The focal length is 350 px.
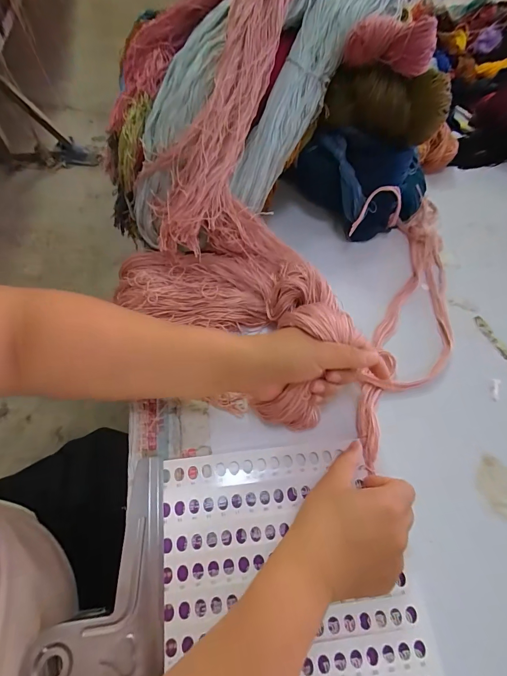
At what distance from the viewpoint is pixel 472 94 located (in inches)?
25.09

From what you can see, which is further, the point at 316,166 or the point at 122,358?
the point at 316,166

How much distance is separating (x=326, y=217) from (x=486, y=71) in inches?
18.53

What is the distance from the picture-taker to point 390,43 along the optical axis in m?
0.377

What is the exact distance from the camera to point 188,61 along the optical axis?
1.248 feet

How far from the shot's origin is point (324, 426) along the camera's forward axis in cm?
36.7

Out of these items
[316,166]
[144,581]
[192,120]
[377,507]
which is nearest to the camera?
[377,507]

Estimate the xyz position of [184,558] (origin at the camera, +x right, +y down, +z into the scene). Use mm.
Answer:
(-62, 197, 312)

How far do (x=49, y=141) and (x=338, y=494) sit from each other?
159.7 centimetres

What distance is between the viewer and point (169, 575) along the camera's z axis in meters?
0.306

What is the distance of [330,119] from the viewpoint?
1.395ft

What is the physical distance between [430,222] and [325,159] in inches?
7.34

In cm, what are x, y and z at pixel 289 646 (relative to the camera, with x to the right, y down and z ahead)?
(2.4, 20.2, 22.9)

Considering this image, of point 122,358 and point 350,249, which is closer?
point 122,358

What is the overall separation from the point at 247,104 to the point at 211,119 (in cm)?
4.4

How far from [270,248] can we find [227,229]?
0.184 feet

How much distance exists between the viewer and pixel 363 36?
14.70 inches

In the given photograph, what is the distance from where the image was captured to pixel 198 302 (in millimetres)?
413

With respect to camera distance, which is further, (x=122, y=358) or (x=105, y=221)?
(x=105, y=221)

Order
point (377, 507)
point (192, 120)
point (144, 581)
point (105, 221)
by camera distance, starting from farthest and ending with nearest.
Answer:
point (105, 221)
point (192, 120)
point (144, 581)
point (377, 507)

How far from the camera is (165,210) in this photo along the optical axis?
398 mm

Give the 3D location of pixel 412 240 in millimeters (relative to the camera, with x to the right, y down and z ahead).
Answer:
(225, -137, 493)

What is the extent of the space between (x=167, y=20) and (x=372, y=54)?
0.236 metres
